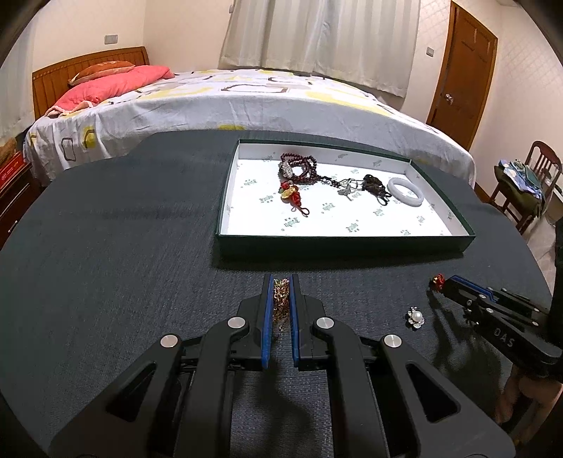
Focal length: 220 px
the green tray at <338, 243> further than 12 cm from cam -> yes
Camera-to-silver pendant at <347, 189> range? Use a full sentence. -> The estimated depth of the silver pendant at <347, 189> from the camera is 29.7 cm.
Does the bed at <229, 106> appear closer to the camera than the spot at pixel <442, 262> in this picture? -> no
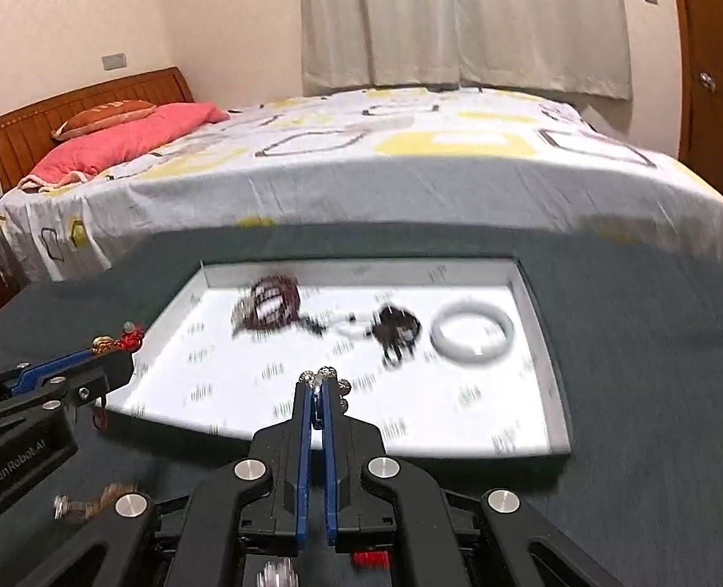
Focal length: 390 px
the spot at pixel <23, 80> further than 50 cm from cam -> yes
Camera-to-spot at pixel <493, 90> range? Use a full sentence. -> The estimated depth of the spot at pixel <493, 90> from the camera is 153.0 cm.
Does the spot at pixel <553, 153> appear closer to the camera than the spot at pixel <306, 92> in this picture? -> yes
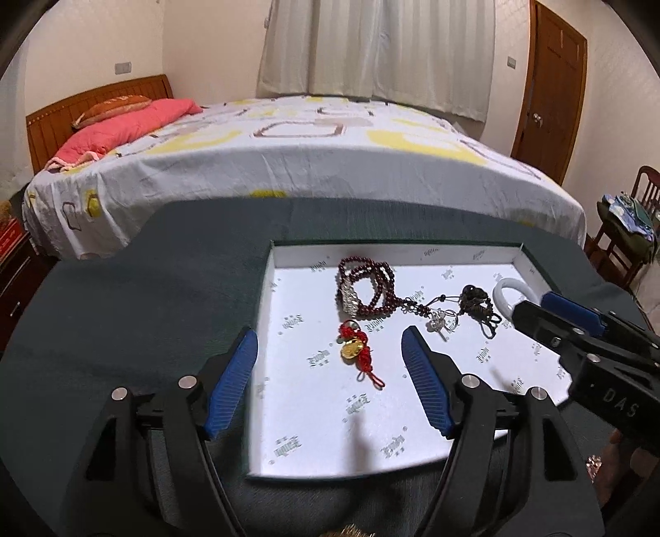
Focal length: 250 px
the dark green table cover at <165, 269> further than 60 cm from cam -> no
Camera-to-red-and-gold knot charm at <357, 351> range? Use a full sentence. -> The estimated depth of the red-and-gold knot charm at <357, 351> from the camera is 19.0 cm.
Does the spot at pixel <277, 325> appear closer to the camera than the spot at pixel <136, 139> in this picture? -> yes
